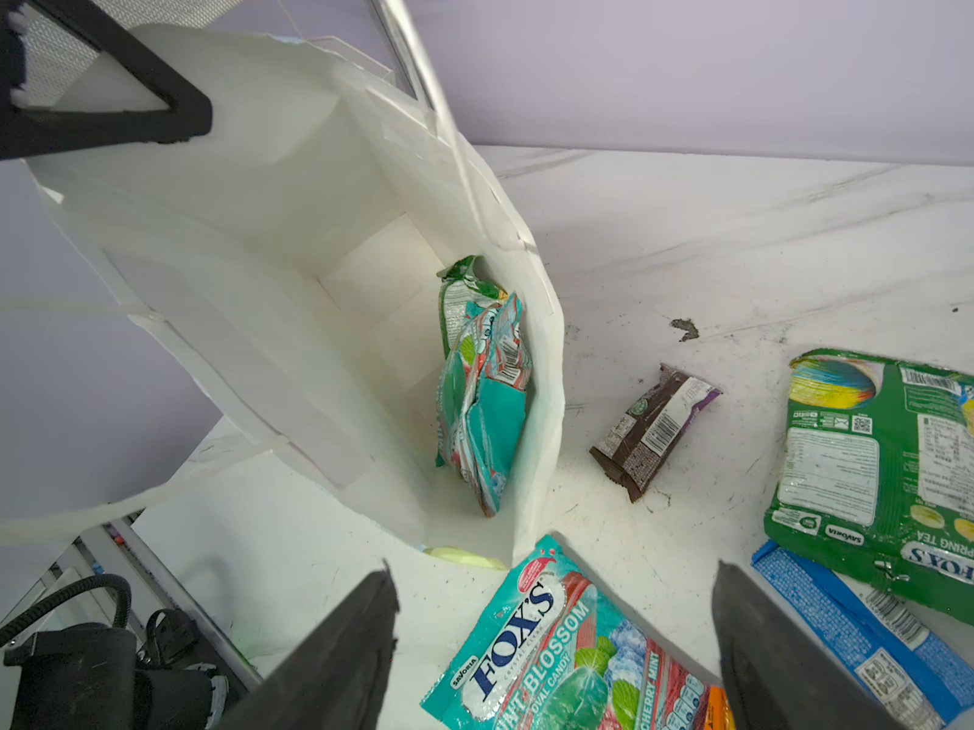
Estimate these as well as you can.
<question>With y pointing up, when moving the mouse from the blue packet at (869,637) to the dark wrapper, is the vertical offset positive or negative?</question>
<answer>positive</answer>
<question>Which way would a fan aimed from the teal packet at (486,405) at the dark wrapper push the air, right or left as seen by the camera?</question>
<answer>right</answer>
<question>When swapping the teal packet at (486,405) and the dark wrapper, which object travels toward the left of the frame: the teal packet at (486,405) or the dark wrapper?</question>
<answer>the dark wrapper</answer>
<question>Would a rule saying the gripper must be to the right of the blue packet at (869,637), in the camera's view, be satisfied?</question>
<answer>no</answer>
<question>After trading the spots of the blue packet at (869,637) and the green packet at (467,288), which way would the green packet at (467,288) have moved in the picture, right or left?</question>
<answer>right</answer>
